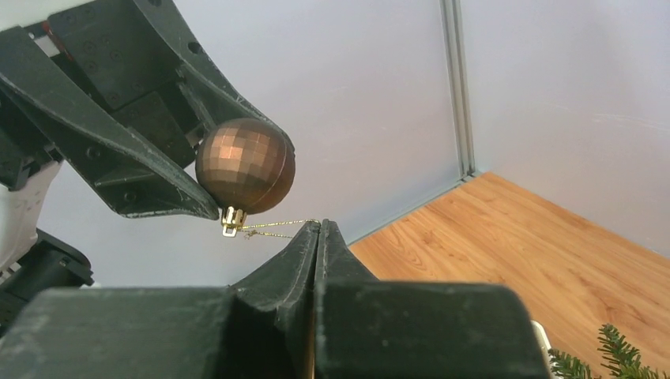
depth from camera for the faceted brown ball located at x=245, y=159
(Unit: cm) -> 14.8
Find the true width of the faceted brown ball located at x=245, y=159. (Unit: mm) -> 46
